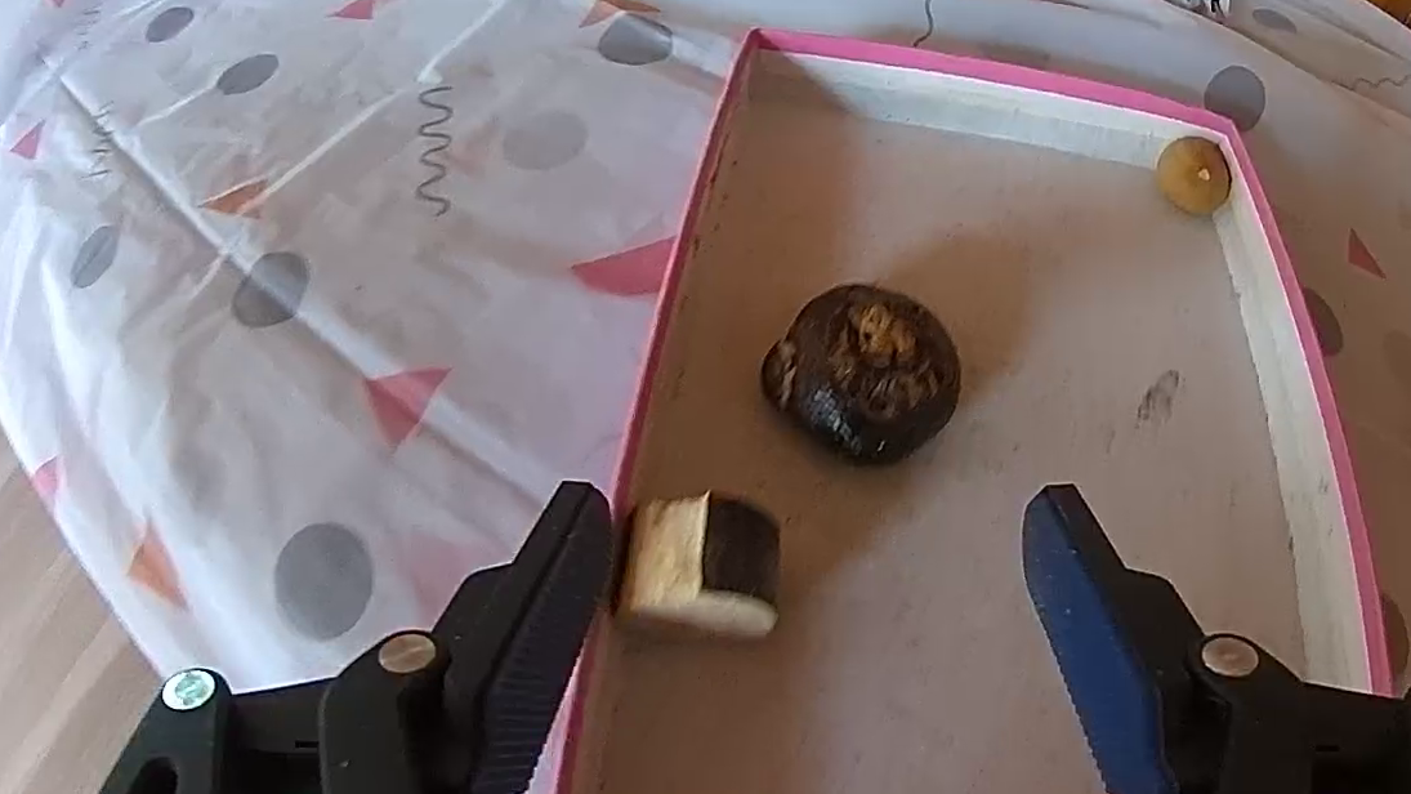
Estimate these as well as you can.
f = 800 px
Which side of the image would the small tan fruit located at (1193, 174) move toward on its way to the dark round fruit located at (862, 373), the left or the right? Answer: left
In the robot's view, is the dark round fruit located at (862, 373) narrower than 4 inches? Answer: yes
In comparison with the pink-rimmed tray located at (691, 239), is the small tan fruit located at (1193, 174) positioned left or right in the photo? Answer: right
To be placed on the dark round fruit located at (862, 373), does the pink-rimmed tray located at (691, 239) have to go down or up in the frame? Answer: down
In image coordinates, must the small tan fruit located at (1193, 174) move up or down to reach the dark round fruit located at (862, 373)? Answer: down
